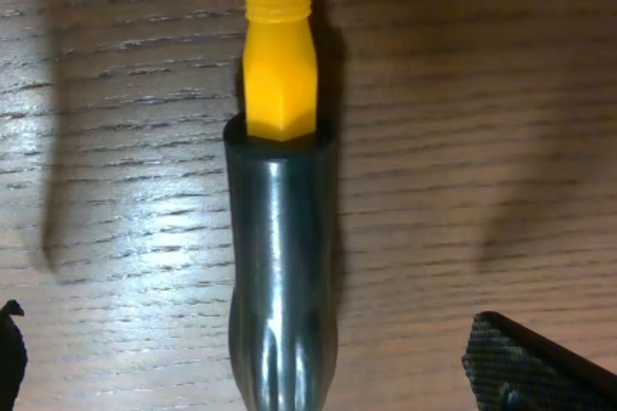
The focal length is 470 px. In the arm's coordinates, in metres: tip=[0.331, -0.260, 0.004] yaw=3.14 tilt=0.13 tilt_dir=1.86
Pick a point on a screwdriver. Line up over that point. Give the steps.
Screwdriver: pixel (279, 254)
Spot straight below the gripper: (239, 350)
Error right in the image ≈ 0.007 m
Error up in the image ≈ 0.027 m
Image right, in the arm's axes = (cos(yaw), sin(yaw)) = (cos(3.14), sin(3.14)) = (-1.000, 0.002)
Image up, in the arm's axes = (-sin(yaw), cos(yaw)) = (-0.002, -1.000)
Move = error right * image right + error up * image up = 0.007 * (-1.000, 0.002) + 0.027 * (-0.002, -1.000) = (-0.007, -0.027) m
New position = tip + move = (0.331, -0.260) + (-0.007, -0.027) = (0.324, -0.287) m
Length of the move = sqrt((-0.007)^2 + (-0.027)^2) = 0.028 m
Lined up to begin with (within 0.02 m)? 0.028 >= 0.02, so no
